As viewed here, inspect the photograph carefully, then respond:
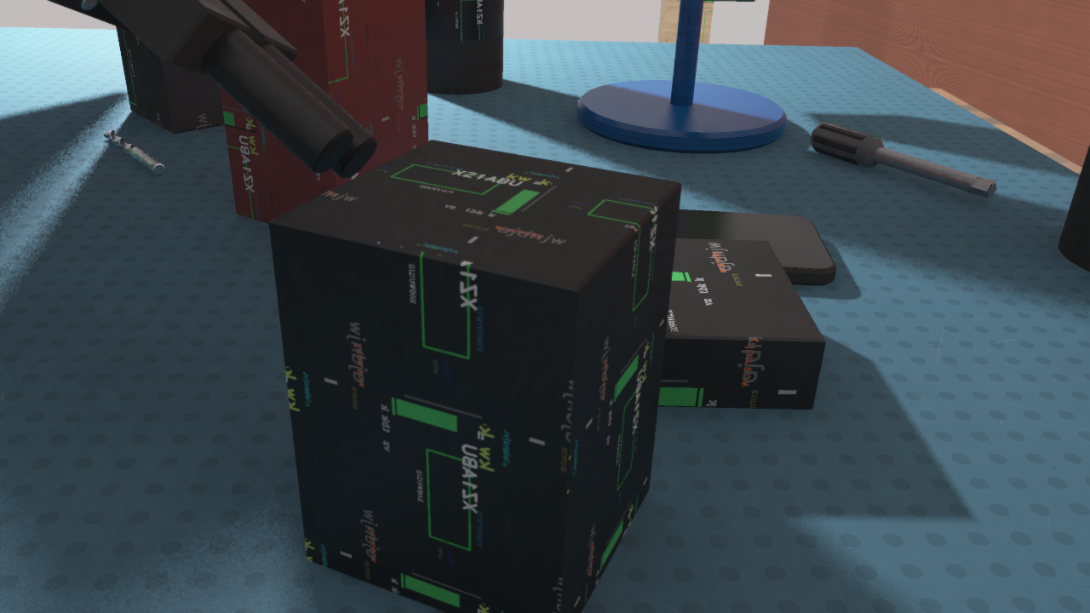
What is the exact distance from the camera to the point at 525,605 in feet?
0.706

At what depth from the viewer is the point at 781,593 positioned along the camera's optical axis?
239 millimetres

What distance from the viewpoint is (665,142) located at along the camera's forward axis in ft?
1.883

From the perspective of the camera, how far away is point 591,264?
0.183 metres

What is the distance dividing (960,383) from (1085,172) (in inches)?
6.70

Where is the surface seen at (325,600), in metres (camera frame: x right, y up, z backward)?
(-0.056, -0.075, -0.232)

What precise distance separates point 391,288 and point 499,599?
0.082 m

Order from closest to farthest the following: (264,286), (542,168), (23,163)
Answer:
(542,168) < (264,286) < (23,163)

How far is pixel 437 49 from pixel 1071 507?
53.0 centimetres

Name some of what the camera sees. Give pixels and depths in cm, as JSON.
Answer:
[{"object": "screwdriver", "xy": [875, 154], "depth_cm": 55.2}]

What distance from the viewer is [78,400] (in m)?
0.308

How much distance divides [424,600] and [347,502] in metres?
0.032

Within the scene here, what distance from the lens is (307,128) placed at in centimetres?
23.4

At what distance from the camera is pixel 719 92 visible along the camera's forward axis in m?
0.665

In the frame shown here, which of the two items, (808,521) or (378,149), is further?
(378,149)

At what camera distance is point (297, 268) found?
0.201 m

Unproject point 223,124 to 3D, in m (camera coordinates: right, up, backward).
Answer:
(-0.212, 0.120, -0.599)

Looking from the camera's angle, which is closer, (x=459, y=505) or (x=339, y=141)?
(x=459, y=505)
